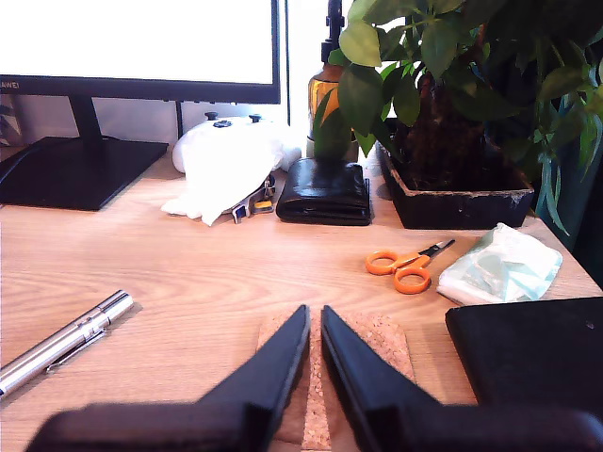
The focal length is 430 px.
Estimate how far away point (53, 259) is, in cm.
36.9
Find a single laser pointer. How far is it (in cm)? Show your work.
Position in the image: (65, 342)
Edge pixels: (55, 332), (71, 356)
Span in pixels = √((71 − 55)² + (356 − 332)²) = 29 px
Real span ≈ 1.8 cm
Depth = focal length × real span ÷ span in pixels = 430 × 1.8 ÷ 29 = 26.7 cm
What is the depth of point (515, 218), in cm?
41.0
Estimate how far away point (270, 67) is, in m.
0.389
